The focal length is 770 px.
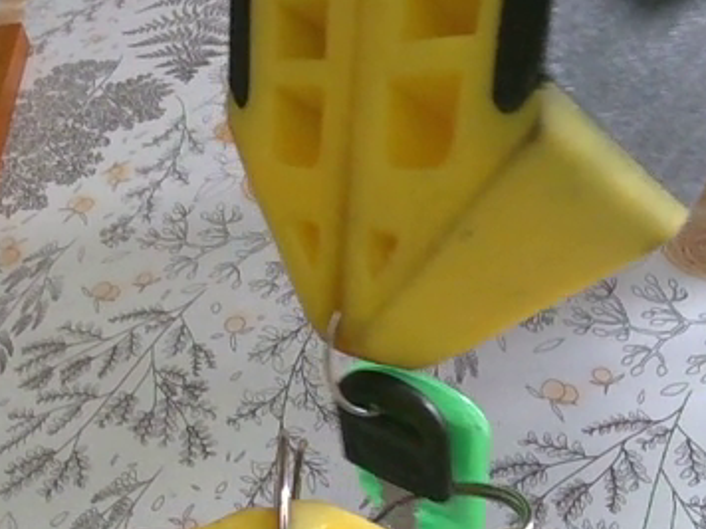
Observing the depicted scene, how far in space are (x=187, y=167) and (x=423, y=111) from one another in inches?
13.55

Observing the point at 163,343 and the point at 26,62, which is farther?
the point at 26,62

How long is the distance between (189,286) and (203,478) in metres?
0.100

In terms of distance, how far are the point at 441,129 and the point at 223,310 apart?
265mm

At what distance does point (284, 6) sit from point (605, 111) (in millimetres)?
42

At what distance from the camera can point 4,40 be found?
1.619ft

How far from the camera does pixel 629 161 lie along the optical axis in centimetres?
8.3

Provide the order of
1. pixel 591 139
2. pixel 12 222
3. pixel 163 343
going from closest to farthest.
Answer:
pixel 591 139, pixel 163 343, pixel 12 222

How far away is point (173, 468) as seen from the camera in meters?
0.285

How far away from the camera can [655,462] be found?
11.08 inches

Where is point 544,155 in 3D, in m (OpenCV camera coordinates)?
(0.018, -0.010, 0.075)

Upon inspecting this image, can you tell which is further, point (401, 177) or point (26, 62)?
point (26, 62)

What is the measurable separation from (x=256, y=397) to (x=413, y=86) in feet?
0.782

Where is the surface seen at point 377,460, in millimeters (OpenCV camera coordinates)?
(3, 27, 106)

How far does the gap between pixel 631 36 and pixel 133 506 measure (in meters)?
0.249

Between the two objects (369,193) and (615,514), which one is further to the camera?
(615,514)

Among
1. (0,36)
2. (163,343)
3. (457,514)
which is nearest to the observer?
(457,514)

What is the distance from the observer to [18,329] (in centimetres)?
33.7

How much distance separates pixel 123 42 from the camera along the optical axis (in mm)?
516

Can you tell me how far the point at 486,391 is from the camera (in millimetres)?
305

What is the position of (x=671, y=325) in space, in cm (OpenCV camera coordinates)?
(12.7, 2.5, 32.4)

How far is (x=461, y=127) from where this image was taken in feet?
0.257

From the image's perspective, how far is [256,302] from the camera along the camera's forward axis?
343mm
